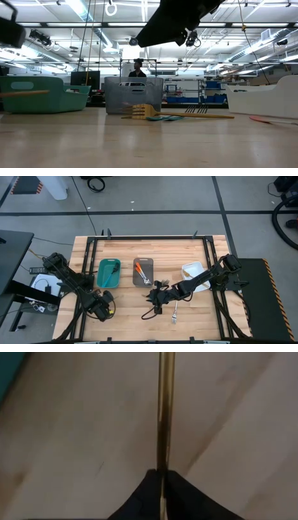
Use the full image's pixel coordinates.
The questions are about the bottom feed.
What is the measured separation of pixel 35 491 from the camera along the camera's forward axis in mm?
138

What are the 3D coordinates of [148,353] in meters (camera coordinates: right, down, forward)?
(0.000, -0.050, 0.127)

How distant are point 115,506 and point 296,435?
0.421 feet

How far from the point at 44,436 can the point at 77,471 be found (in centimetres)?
3.1

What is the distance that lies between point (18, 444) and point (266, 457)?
16.4cm

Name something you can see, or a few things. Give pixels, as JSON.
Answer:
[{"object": "gold-handled utensil", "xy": [163, 399]}]

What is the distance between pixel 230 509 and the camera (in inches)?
5.47

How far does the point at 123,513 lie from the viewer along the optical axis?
60 mm

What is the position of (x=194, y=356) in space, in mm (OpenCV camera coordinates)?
(27, -48, 127)

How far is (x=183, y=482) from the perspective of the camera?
3.47 inches

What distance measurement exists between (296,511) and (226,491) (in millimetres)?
52

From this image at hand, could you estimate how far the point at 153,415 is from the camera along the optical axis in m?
0.131

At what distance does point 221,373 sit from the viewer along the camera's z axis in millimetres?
128

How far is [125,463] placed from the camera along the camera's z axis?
0.444 feet

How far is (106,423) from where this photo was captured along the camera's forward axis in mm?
132
